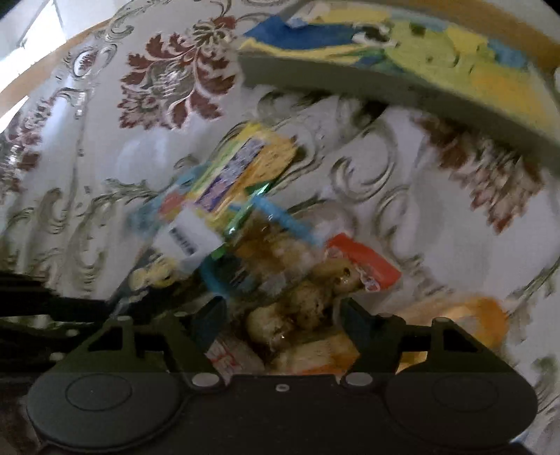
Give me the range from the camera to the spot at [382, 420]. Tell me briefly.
4.1 cm from the camera.
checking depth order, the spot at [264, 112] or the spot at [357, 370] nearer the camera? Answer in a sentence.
Pretty sure it's the spot at [357, 370].
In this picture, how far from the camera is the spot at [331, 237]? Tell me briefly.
Looks like 18.5 cm.
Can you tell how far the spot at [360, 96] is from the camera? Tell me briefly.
About 19.3 cm from the camera.
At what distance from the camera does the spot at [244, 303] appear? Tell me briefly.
17.2 cm from the camera.
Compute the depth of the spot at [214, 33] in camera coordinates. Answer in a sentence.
I'd estimate 23.9 cm.
